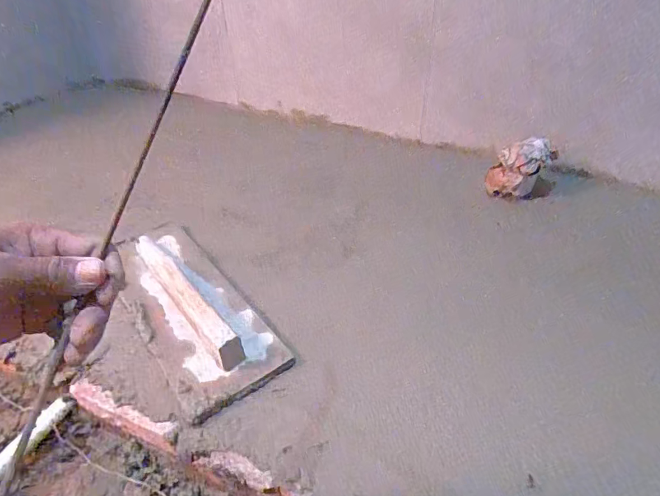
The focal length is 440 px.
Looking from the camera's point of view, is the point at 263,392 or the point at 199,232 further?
the point at 199,232

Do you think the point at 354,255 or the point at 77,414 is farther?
the point at 354,255

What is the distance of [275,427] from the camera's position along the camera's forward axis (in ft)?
1.97

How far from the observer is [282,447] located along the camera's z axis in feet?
1.90

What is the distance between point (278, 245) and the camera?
3.081ft

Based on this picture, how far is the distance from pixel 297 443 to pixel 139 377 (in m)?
0.26

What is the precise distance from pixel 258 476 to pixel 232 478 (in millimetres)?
40

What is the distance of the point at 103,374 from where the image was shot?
67.5 cm

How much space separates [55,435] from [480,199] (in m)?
0.97

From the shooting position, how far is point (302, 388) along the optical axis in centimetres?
64.9

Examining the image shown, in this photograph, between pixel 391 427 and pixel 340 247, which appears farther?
pixel 340 247

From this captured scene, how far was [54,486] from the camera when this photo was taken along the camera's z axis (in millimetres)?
617

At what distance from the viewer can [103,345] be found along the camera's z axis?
2.311 ft

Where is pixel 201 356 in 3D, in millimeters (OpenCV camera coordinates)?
(-196, 164, 674)

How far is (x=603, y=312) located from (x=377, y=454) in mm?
441

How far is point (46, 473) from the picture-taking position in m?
0.63

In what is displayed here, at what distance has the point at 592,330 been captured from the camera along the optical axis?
27.20 inches

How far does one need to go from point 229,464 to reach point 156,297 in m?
0.33

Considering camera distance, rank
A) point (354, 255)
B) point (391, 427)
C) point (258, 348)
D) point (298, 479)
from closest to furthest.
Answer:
point (298, 479) < point (391, 427) < point (258, 348) < point (354, 255)

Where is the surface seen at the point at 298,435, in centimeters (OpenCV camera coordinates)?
(-4.2, 25.1, 59.3)

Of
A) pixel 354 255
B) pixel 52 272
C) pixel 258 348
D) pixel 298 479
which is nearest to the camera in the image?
pixel 52 272

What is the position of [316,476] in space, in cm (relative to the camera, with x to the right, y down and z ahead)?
(-1.6, 28.3, 55.0)

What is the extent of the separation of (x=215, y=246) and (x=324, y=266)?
0.25 metres
